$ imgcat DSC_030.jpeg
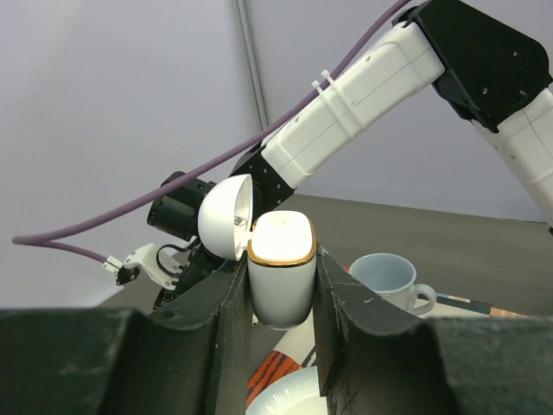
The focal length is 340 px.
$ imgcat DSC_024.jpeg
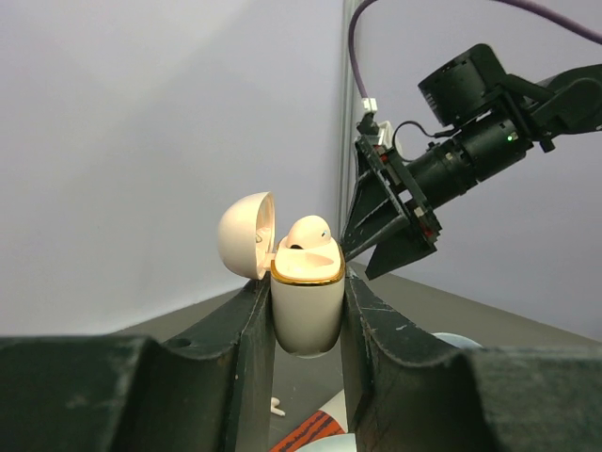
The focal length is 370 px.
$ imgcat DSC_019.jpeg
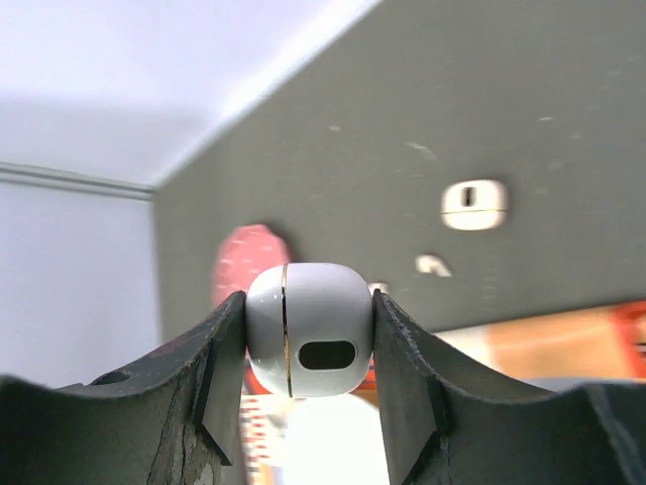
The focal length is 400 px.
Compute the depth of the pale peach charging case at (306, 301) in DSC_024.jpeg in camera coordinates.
11.3 centimeters
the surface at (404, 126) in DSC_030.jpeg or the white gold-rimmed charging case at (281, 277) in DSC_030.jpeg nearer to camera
the white gold-rimmed charging case at (281, 277) in DSC_030.jpeg
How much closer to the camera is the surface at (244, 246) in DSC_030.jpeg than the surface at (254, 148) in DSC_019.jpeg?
51.2 centimeters
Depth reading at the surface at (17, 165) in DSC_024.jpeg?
53.6 centimeters
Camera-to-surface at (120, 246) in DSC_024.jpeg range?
66.7 centimeters
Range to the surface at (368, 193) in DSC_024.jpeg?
36.3 centimeters
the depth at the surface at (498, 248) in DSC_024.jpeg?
80.4 centimeters
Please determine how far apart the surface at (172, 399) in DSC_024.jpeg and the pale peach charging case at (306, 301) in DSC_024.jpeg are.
7.2 centimeters
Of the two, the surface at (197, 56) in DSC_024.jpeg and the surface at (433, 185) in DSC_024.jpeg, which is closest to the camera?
the surface at (433, 185) in DSC_024.jpeg
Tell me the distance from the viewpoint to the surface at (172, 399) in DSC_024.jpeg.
4.3 centimeters
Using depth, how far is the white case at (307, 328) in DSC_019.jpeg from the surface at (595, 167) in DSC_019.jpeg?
29.8 centimeters
